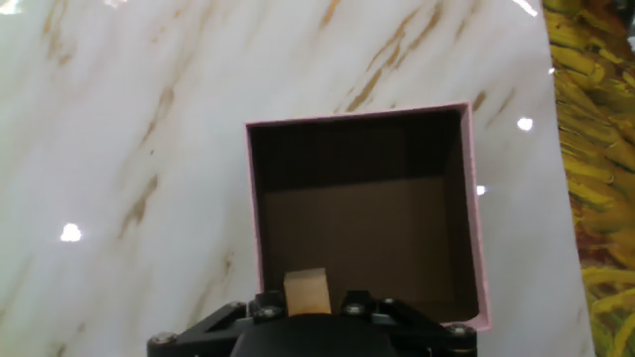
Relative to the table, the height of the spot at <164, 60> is 0.000 meters.
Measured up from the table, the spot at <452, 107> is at 0.065 meters.
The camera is 0.350 meters above the table.
